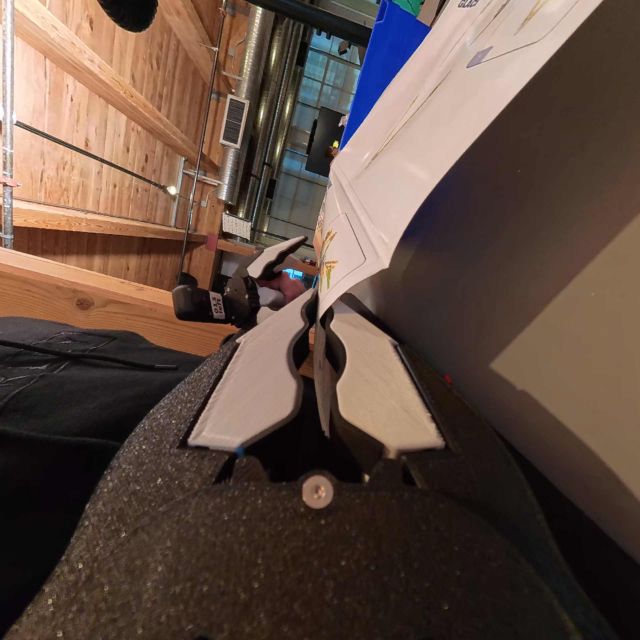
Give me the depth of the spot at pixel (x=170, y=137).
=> 3.38 metres
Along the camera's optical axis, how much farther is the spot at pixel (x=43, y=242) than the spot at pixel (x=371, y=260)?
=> 2.38 metres
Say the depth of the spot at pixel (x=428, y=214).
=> 0.27 metres
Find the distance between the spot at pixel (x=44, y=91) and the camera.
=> 2.16 metres
